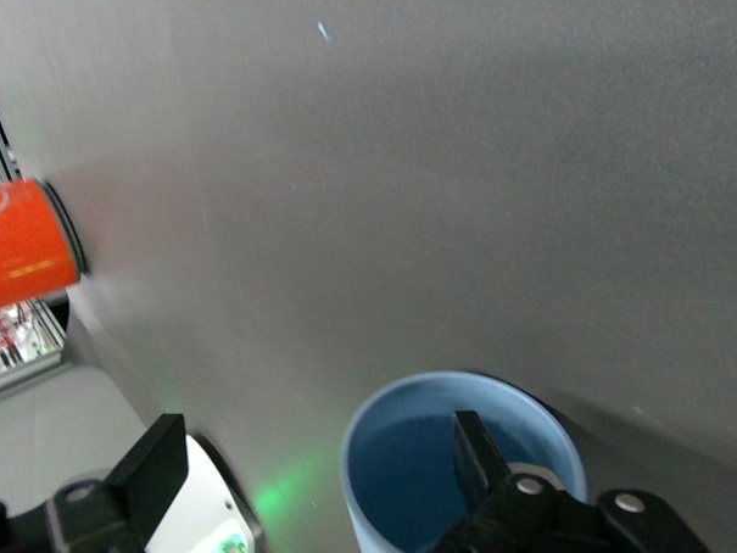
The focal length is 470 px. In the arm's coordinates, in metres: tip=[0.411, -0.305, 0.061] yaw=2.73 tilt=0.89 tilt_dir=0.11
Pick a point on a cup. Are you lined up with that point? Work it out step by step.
Cup: at (402, 495)
Spot straight below the gripper: (362, 414)
Error right in the picture ≈ 0.017 m
Error up in the picture ≈ -0.034 m
Picture right, in the arm's axes = (cos(yaw), sin(yaw)) = (cos(2.73), sin(2.73)) = (-0.916, 0.400)
Picture up, in the arm's axes = (-sin(yaw), cos(yaw)) = (-0.400, -0.916)
Move = error right × picture right + error up × picture up = 0.017 × (-0.916, 0.400) + (-0.034) × (-0.400, -0.916) = (-0.002, 0.038) m
Goal = tip + move = (0.411, -0.305) + (-0.002, 0.038) = (0.409, -0.267) m
Distance to move = √((-0.002)² + 0.038²) = 0.038 m
Lined up (within 0.02 m)? 0.038 ≥ 0.02, so no
